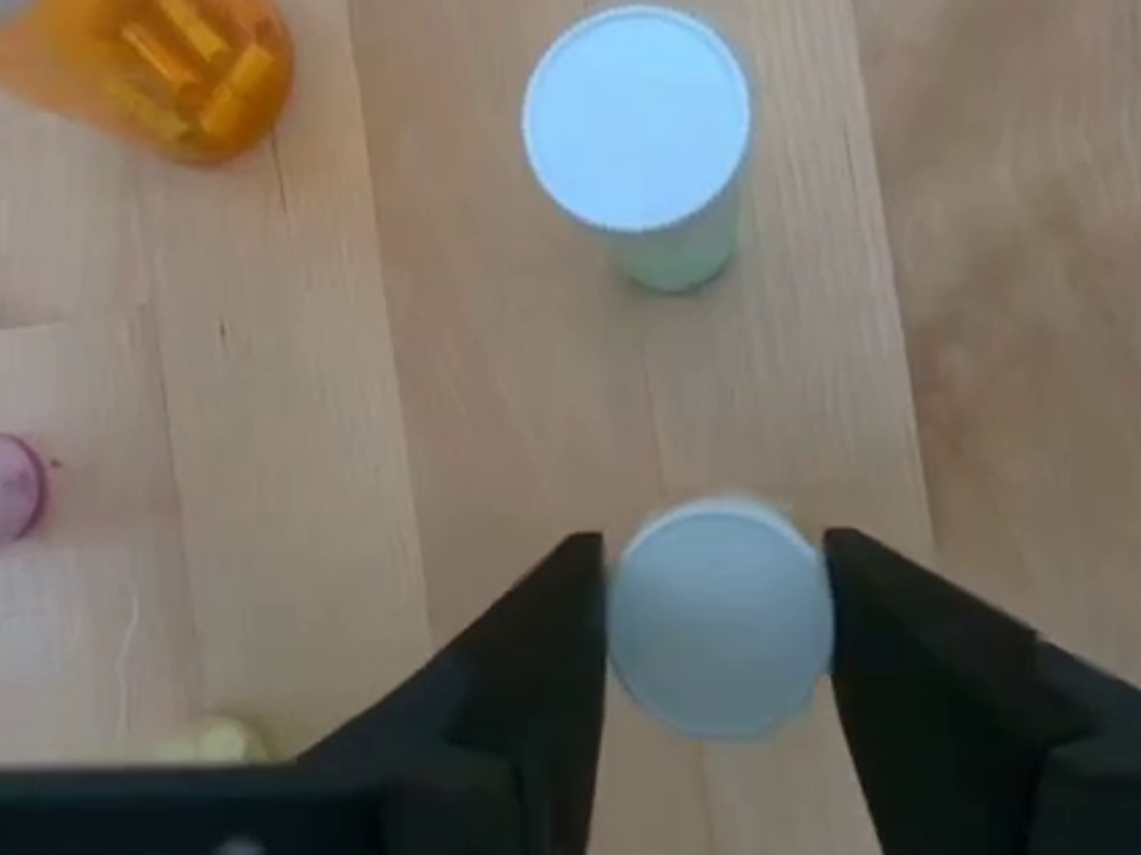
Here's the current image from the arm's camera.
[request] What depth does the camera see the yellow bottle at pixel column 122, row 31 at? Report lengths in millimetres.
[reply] The camera sees the yellow bottle at pixel column 122, row 31 at a depth of 134 millimetres.
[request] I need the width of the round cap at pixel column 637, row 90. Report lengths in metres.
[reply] Side to side, the width of the round cap at pixel column 637, row 90 is about 0.027 metres.
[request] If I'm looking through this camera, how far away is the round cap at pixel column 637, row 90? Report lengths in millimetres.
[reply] Seen from the camera, the round cap at pixel column 637, row 90 lies at a depth of 105 millimetres.
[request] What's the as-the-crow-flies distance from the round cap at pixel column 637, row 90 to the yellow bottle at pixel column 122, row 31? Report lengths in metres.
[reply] As the crow flies, the round cap at pixel column 637, row 90 to the yellow bottle at pixel column 122, row 31 is 0.087 metres.
